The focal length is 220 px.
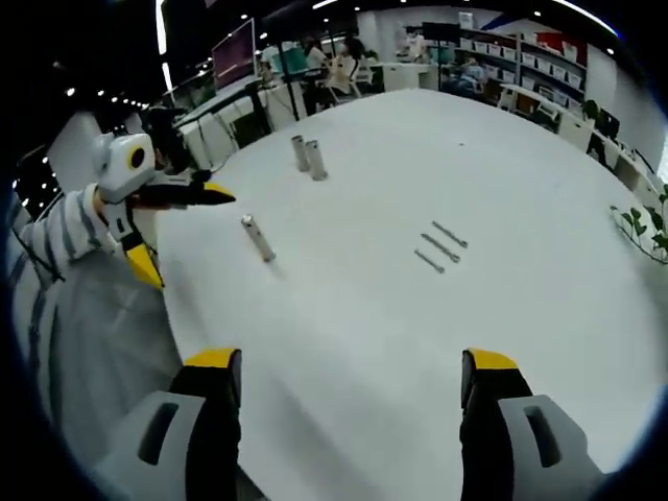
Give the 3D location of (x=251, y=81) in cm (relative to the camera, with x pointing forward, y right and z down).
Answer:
(48.3, -28.8, -53.7)

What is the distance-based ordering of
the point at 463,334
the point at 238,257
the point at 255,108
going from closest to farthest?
the point at 463,334 < the point at 238,257 < the point at 255,108

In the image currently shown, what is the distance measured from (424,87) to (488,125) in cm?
337.4

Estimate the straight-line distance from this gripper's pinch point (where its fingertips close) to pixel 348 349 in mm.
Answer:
52

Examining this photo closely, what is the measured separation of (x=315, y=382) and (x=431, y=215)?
224 mm

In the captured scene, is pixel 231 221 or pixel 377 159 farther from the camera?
pixel 377 159

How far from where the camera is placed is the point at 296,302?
0.687 feet

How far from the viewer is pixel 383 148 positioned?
383mm

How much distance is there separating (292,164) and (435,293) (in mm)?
345

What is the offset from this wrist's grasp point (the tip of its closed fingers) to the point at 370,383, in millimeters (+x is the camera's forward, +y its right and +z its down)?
(28, 16, 40)

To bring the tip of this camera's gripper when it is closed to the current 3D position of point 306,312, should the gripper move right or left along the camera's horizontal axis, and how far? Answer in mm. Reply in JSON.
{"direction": "left", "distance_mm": 40}

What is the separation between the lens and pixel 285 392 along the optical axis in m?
0.155

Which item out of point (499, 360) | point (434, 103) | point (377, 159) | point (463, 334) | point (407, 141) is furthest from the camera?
point (434, 103)

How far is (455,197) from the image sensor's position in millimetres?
271

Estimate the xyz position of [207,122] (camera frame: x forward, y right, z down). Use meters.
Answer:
(1.407, -1.202, -1.165)

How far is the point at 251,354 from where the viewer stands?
0.591 feet

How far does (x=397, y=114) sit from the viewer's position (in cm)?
52.4

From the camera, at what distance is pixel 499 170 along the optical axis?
1.004 feet

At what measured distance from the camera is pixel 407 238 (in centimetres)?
23.9

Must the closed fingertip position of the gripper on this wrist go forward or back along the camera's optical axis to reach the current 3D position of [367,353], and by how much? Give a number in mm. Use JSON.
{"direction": "forward", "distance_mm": 44}

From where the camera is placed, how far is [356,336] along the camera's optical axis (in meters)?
0.181

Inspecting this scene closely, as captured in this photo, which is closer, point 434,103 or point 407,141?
point 407,141

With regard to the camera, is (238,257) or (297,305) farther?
(238,257)

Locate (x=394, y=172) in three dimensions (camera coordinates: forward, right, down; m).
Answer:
(0.325, 0.078, -0.129)

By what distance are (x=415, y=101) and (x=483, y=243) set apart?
677mm

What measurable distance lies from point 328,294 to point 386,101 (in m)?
0.738

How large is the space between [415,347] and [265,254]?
0.599 ft
